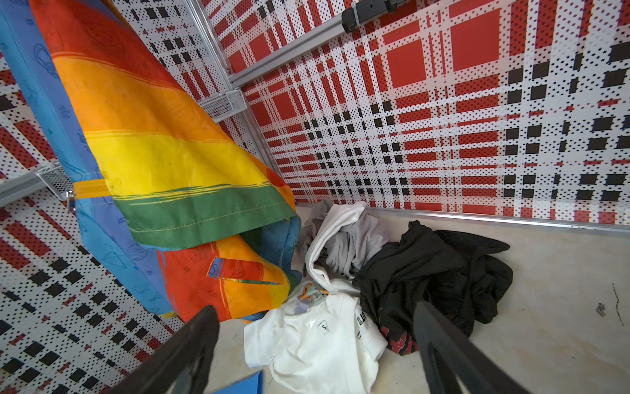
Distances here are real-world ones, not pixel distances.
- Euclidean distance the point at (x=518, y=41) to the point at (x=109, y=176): 56.9cm
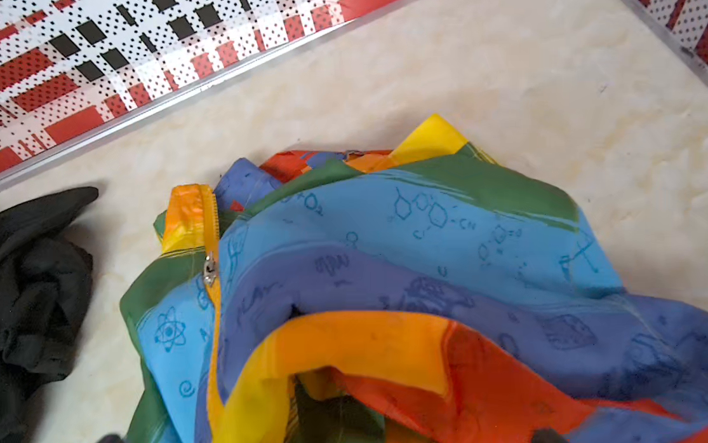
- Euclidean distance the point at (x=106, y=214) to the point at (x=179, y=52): 18.3cm
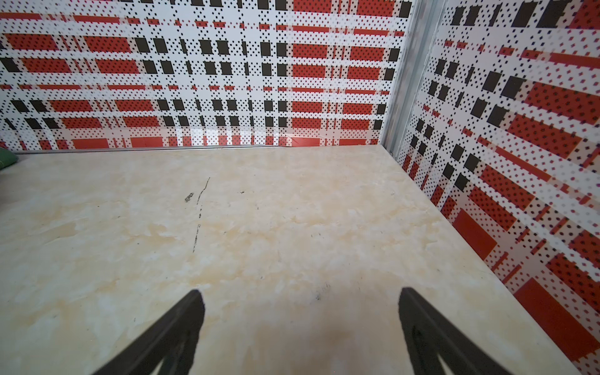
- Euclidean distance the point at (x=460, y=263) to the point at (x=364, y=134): 33.2cm
